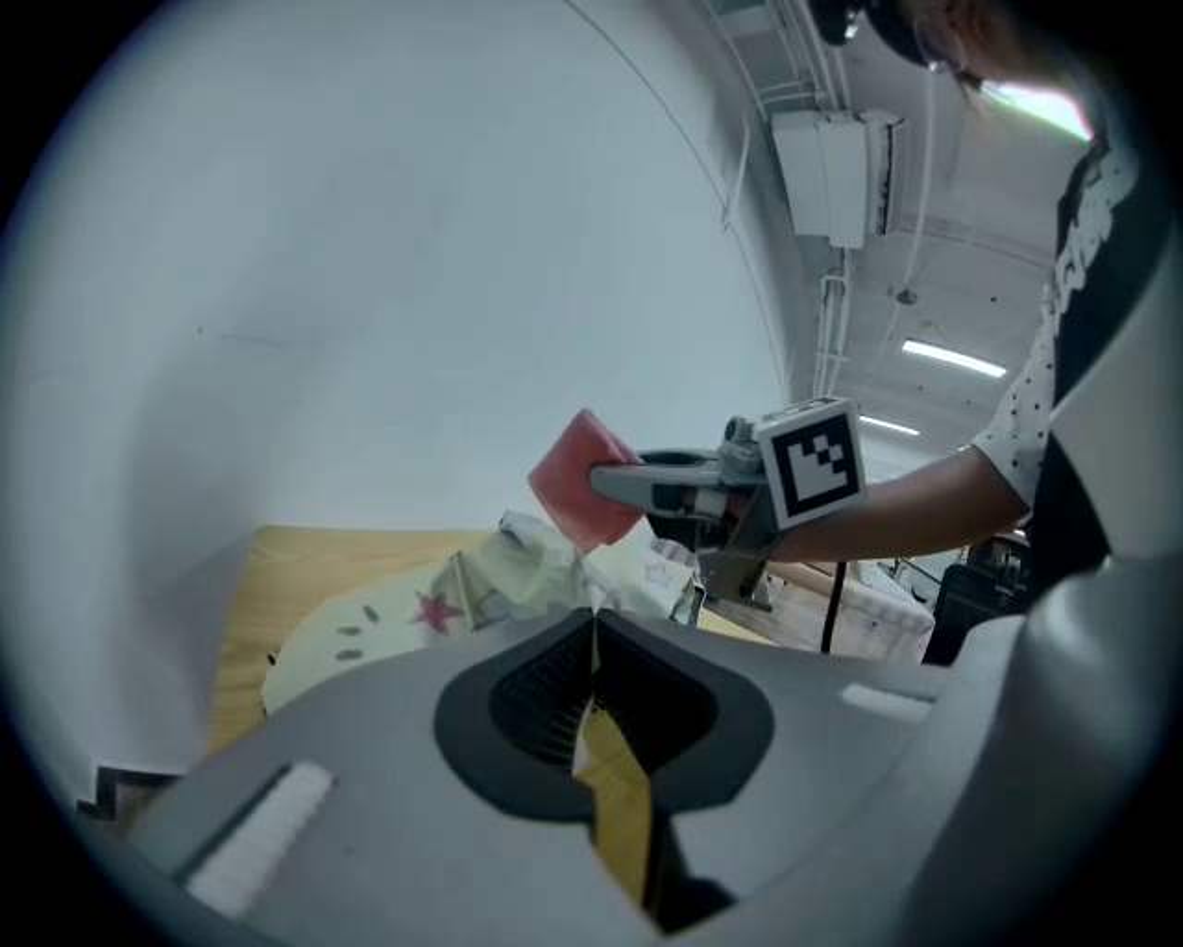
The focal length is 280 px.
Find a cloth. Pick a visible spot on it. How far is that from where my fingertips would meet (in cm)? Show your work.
Where the fingertips would meet: pixel (609, 599), depth ≈ 11.0 cm
Cloth: pixel (585, 518), depth ≈ 24.5 cm
Ahead = object depth - fingertip depth = 24.5 - 11.0 = 13.5 cm
Right of the fingertips ≈ -1.2 cm
Down from the fingertips ≈ -1.1 cm
Total distance = √(ahead² + right² + down²) = √(13.5² + (-1.2)² + (-1.1)²) = 13.6 cm
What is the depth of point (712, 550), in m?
0.199
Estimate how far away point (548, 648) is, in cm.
7.6
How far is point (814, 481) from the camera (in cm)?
14.0
